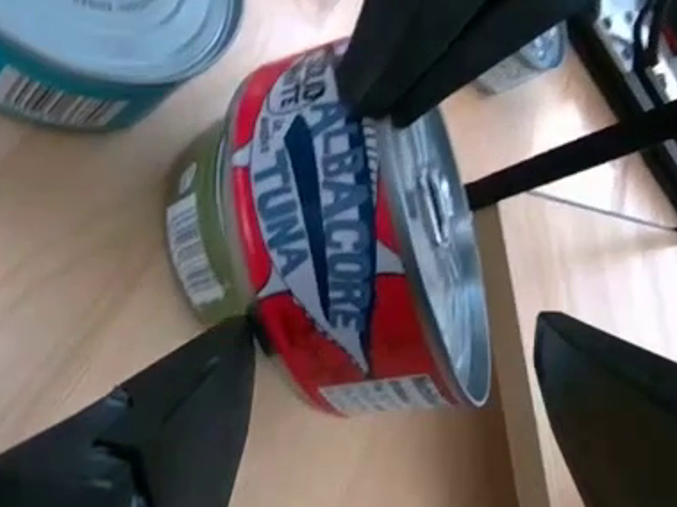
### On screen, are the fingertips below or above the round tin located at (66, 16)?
below

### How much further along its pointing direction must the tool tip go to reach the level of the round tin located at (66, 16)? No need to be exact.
approx. 4 centimeters

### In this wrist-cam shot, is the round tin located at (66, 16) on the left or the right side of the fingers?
left

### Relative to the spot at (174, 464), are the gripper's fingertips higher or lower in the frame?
higher

